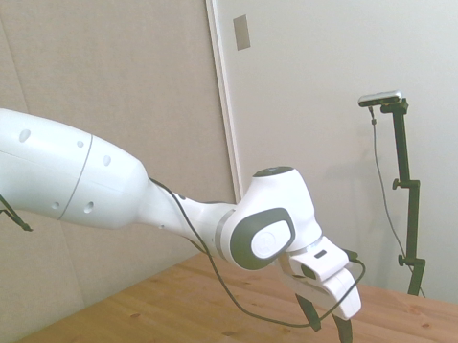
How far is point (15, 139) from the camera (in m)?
0.381
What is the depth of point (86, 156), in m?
0.423
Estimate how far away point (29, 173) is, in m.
0.387
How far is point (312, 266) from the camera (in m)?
0.583
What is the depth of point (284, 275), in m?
0.726
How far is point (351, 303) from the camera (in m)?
0.587
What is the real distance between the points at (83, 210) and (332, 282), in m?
0.365
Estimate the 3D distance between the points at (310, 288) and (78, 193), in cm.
40.7
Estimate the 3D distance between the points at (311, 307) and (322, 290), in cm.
12.3
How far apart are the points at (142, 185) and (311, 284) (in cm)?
33.7
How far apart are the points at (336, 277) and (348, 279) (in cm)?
1.9
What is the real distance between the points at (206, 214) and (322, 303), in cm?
24.7
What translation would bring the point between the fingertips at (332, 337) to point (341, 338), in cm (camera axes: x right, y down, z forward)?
0.5, -1.7, -5.5
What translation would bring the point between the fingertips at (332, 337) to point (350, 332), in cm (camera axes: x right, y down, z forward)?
2.0, -2.7, -5.4
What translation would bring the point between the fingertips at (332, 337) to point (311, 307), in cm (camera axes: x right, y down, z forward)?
-3.8, -5.4, 1.7
